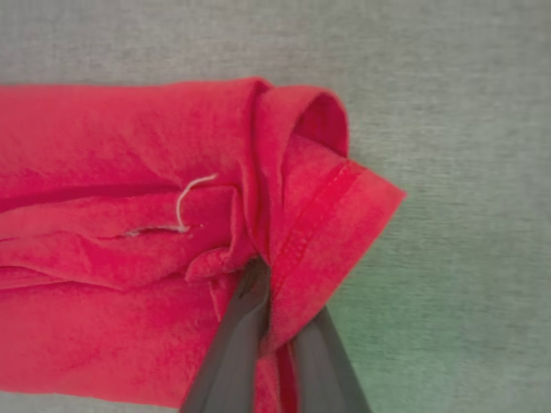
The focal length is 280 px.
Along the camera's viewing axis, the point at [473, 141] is 99 mm out.
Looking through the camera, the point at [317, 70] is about 103 mm away.
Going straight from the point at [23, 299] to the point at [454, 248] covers 172 mm.
